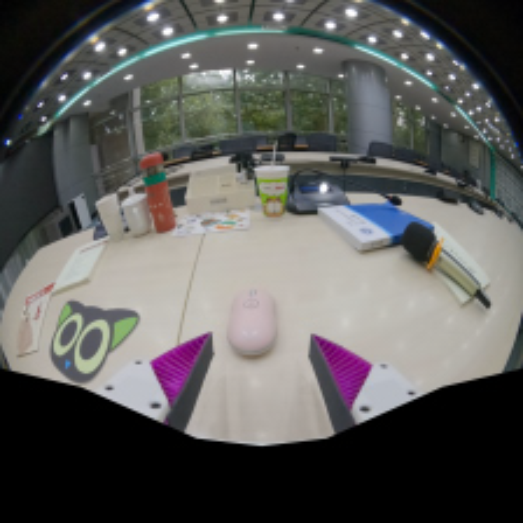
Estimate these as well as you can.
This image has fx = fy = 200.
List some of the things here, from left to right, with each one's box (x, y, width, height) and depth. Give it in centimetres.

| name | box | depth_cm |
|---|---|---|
| white mug | [96, 194, 28, 46] | 45.1 |
| white mug | [121, 194, 31, 42] | 46.3 |
| red bottle | [140, 152, 35, 81] | 47.5 |
| sticker sheet | [173, 210, 77, 26] | 54.3 |
| pink computer mouse | [226, 287, 50, 68] | 21.8 |
| paper cup with straw | [254, 166, 36, 51] | 46.4 |
| black conference phone | [287, 170, 63, 45] | 58.1 |
| blue and white box | [318, 203, 116, 49] | 41.5 |
| black microphone | [348, 180, 54, 25] | 50.9 |

